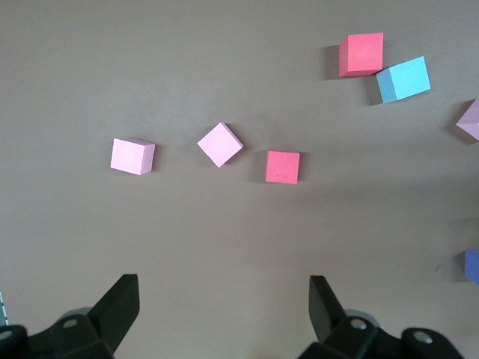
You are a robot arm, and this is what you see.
[INFO] TCP lateral offset to the bright pink block at pixel x=283, y=164: Right 8.9 cm
[INFO] fingertip advance needed to reach the bright pink block at pixel x=283, y=164: 39.9 cm
